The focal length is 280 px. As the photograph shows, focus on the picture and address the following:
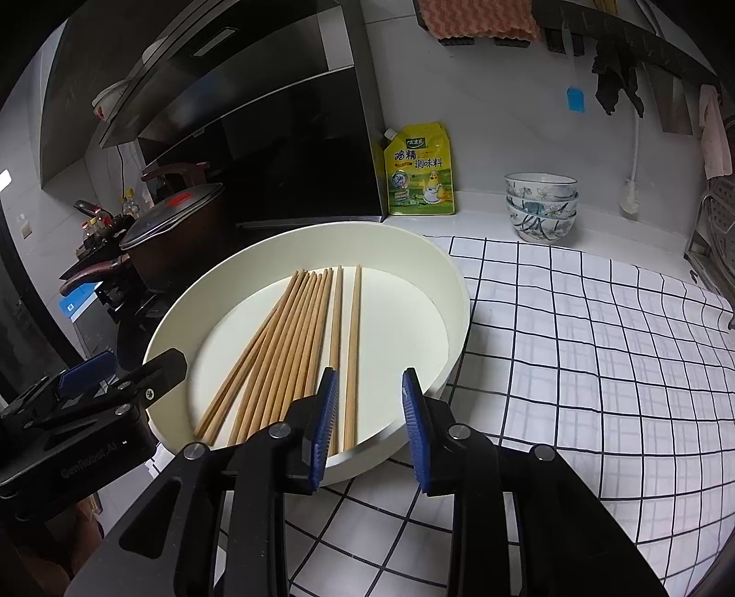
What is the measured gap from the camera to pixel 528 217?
337 millimetres

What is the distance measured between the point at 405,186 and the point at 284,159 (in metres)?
0.251

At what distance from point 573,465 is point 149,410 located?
12.46 inches

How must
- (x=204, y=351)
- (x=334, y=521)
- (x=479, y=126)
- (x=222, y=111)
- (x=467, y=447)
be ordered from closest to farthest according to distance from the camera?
(x=467, y=447) < (x=334, y=521) < (x=204, y=351) < (x=479, y=126) < (x=222, y=111)

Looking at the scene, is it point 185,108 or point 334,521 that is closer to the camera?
point 334,521

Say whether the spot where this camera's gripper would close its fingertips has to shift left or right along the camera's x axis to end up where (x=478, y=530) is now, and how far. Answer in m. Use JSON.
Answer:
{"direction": "right", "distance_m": 0.022}

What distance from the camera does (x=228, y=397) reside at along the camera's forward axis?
0.713 ft

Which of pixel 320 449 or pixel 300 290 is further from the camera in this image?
pixel 300 290

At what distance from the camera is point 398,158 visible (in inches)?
18.47

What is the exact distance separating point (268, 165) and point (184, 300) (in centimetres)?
39.2

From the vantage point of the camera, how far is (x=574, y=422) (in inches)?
6.73

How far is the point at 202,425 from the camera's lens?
7.75 inches

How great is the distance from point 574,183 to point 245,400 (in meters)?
0.473

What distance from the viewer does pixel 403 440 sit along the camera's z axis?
148mm

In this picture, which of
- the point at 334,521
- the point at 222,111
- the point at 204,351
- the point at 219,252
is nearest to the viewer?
the point at 334,521

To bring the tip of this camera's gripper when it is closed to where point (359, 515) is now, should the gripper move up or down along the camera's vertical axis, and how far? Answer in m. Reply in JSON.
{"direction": "down", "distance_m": 0.101}

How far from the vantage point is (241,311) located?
1.045 ft

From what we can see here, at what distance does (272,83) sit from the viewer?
0.379 metres

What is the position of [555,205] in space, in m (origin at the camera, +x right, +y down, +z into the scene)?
(0.252, -0.146, 0.301)

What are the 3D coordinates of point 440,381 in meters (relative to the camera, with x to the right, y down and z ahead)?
(0.037, 0.035, 0.140)

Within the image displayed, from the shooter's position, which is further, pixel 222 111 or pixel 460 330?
pixel 222 111

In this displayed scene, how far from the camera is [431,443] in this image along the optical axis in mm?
72

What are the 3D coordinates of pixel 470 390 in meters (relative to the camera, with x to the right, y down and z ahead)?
(0.084, 0.065, 0.219)

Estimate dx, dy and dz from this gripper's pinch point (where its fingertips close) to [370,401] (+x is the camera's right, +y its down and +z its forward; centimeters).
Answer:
(0.0, 2.9, 7.4)

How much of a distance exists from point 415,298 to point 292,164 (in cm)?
40.7

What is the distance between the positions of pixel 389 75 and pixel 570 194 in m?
0.374

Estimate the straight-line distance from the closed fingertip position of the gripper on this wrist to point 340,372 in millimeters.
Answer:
103
